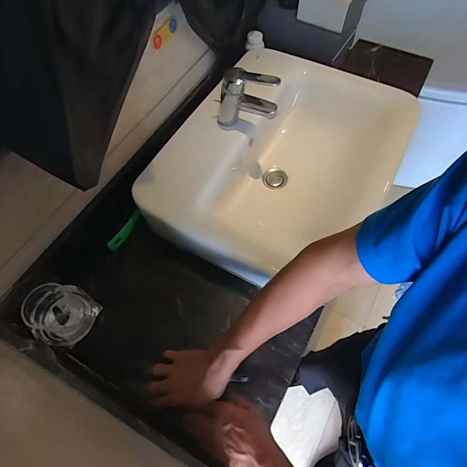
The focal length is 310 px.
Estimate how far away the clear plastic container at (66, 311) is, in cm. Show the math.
Edge pixels: (31, 290), (84, 337)
Real size ≈ 12.5 cm
Size in pixels = √((84 - 31)² + (337 - 290)²) = 71 px
Depth = focal length · real size / size in pixels = 310 · 12.5 / 71 = 54.6 cm
